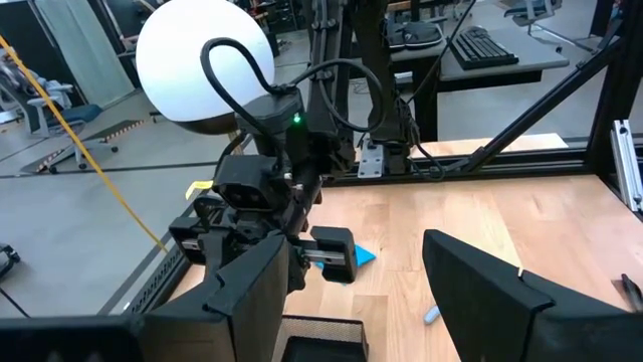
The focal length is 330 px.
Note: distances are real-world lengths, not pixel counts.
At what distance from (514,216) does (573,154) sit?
230mm

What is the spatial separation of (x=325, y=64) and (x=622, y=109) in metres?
0.533

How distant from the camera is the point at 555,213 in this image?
54.5 cm

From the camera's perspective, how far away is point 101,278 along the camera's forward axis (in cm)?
201.1

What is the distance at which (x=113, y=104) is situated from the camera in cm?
547.5

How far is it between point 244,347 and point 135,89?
278.59 inches

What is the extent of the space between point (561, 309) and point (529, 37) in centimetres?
153.9

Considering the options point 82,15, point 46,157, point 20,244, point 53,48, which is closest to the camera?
point 20,244

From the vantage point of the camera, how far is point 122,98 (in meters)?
5.676

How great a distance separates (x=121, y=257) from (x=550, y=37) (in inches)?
197.40

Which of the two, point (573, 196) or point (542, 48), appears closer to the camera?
point (573, 196)

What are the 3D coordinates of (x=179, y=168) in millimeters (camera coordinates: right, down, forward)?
(-1447, -160, 3237)

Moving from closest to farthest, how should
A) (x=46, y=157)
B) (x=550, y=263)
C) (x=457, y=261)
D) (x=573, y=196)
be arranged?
(x=457, y=261) < (x=550, y=263) < (x=573, y=196) < (x=46, y=157)

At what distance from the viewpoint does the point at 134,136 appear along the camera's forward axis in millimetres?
4396

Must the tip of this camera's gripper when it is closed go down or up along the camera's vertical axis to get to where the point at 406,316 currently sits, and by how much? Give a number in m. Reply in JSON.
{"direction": "down", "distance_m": 0.157}

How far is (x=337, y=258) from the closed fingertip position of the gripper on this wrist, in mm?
179

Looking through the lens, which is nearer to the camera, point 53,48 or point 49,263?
point 49,263

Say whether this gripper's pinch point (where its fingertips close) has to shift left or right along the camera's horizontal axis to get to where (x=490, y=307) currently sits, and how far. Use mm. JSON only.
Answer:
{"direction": "right", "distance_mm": 26}

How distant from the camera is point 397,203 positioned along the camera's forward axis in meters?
0.646

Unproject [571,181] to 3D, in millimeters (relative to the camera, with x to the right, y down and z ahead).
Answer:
(468, -6, 610)

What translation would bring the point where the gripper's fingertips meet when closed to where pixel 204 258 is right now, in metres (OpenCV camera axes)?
(-0.133, 0.057, 0.222)

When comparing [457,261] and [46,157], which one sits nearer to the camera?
[457,261]

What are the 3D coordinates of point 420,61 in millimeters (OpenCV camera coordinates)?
(314, -400, 1059)

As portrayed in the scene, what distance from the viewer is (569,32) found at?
4.026 metres

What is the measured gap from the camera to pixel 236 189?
0.280 m

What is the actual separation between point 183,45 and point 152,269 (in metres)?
1.921

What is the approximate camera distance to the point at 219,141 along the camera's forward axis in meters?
3.651
